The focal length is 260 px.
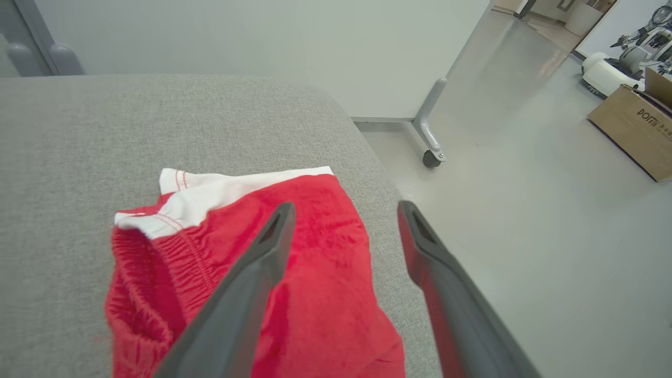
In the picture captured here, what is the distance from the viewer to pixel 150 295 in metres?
0.128

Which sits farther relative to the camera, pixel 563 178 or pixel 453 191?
pixel 563 178

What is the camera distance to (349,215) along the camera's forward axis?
0.212 m

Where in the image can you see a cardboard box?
(634, 132)

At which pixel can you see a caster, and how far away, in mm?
[431,151], 966 mm

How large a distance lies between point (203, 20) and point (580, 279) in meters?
1.305

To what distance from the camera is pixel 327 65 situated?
0.692 m

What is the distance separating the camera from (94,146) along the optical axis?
0.214m

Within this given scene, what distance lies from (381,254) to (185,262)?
15.6cm

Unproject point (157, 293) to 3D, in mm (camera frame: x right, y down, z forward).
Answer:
(-92, 55, 131)

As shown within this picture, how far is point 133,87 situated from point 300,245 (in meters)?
0.265

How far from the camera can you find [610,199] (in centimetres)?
113.9

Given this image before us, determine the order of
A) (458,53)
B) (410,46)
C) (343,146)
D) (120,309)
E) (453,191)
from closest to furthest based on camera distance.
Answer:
(120,309), (343,146), (410,46), (458,53), (453,191)

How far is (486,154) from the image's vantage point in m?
1.126

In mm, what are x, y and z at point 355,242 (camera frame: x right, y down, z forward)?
(15, 41, 192)

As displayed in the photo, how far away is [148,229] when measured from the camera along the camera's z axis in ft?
0.443

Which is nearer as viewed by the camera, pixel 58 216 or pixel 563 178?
pixel 58 216

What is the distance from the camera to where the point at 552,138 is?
53.79 inches

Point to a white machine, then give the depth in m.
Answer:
(604, 67), 1.931 m

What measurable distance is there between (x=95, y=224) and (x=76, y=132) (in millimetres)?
104
